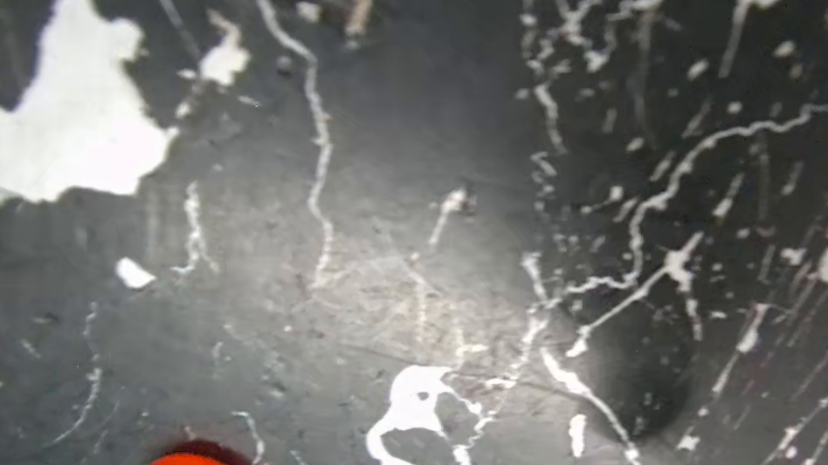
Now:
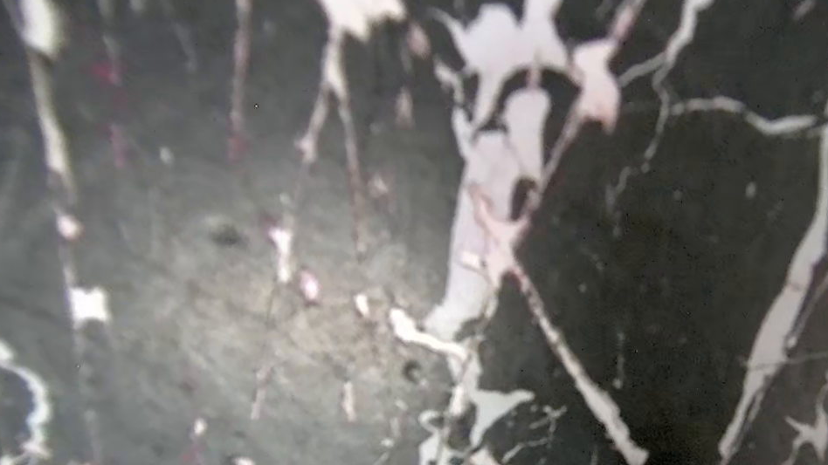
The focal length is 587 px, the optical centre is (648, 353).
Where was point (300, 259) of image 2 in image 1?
[794, 442]
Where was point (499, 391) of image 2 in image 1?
out of view
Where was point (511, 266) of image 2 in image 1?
out of view
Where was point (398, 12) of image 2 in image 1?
out of view
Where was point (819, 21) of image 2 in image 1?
out of view
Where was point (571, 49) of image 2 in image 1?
out of view
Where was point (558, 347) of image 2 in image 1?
out of view
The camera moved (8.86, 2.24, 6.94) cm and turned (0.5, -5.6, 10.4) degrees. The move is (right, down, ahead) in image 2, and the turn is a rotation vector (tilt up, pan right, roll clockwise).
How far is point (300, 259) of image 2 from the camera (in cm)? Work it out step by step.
Match in image 1: (794, 442)
Lens distortion: small
With the camera's turn undone = (794, 442) rotated by (-0.5, 5.6, -10.4) degrees = (871, 416)
Disparity in x = 871 - 300 = 571 px
Pixels from centre = 871 - 648 = 223 px
Depth = (focal length × move right - pixels from centre × move ahead) / disparity = (587 × 8.86 - 223 × 6.94) / 571 = (5200.82 - 1547.62) / 571 = 3653.2 / 571 = 6.4 cm
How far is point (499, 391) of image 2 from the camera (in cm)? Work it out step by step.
Match in image 1: out of view, so can't triangulate
Depth ≈ 7.2 cm
